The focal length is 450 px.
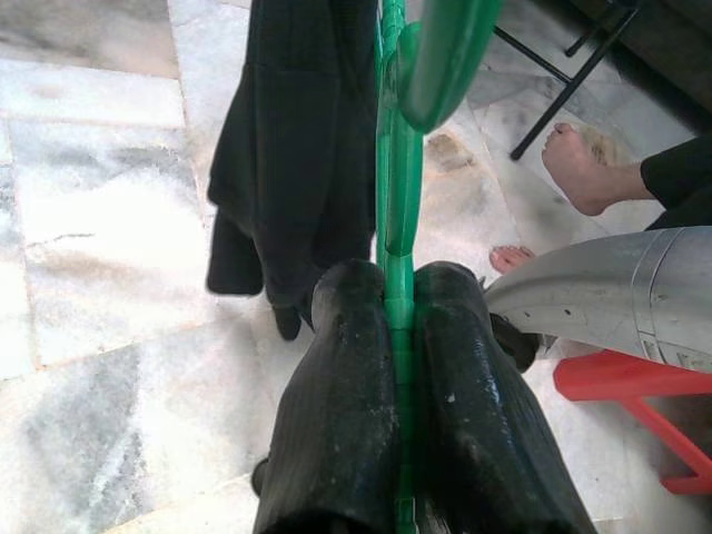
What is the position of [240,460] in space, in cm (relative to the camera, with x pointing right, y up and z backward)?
(-17.0, -29.0, -67.0)

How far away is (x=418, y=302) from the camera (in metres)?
0.082

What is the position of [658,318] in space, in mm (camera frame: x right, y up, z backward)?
(186, -30, -267)

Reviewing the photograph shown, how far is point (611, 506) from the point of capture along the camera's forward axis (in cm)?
83.8

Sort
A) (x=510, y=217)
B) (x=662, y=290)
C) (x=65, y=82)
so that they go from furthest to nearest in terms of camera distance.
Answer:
(x=510, y=217) → (x=65, y=82) → (x=662, y=290)

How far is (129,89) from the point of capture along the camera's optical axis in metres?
0.822

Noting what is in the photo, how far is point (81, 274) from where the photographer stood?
70.0cm

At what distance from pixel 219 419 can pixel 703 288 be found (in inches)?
25.81

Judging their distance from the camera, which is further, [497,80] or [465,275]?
[497,80]

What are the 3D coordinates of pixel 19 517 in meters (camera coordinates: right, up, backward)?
(-0.447, -0.334, -0.595)

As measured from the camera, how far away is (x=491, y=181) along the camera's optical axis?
38.16 inches

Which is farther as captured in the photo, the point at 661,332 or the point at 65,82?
the point at 65,82

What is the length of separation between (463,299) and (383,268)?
0.057 feet

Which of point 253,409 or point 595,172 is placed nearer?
point 253,409

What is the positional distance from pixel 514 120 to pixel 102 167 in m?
0.876

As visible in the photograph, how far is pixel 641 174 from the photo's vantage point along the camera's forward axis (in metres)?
0.749

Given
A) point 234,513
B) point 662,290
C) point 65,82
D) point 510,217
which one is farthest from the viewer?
point 510,217

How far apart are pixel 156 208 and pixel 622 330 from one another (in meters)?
0.718

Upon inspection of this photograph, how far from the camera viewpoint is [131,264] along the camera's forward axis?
2.386ft

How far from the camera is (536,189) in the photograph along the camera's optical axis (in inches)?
39.17

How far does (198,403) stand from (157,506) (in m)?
0.152

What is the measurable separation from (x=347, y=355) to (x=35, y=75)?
3.220ft

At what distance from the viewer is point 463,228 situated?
91.9 centimetres
